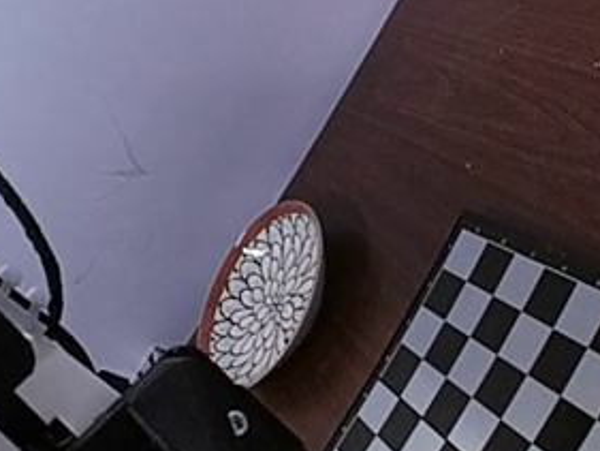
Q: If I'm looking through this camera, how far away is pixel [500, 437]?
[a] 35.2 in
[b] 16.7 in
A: [b] 16.7 in
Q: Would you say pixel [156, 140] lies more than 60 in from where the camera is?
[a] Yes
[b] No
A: [b] No
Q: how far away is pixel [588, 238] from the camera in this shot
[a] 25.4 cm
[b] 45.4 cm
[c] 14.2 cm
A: [b] 45.4 cm
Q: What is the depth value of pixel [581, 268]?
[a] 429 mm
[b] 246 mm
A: [a] 429 mm
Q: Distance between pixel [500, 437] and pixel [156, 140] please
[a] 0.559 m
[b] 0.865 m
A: [a] 0.559 m
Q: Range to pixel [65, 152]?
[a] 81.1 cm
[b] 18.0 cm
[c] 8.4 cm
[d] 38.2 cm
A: [a] 81.1 cm
